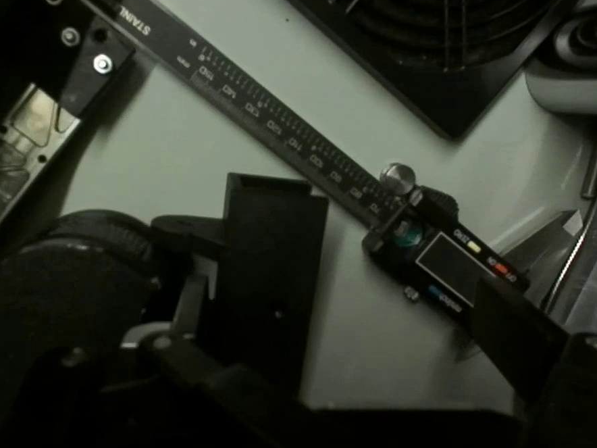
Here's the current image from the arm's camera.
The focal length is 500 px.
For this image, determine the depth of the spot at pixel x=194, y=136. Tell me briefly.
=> 7.0 inches.
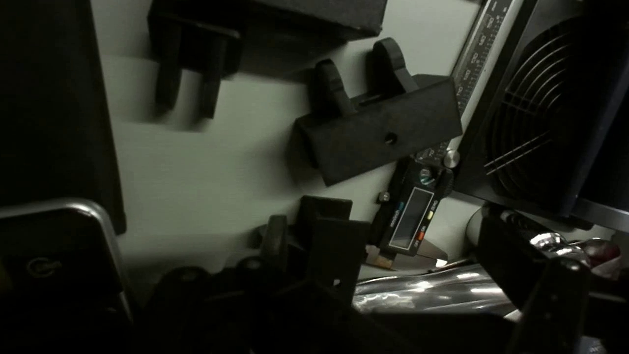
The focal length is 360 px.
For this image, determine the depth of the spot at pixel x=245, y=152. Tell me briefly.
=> 7.8 inches.
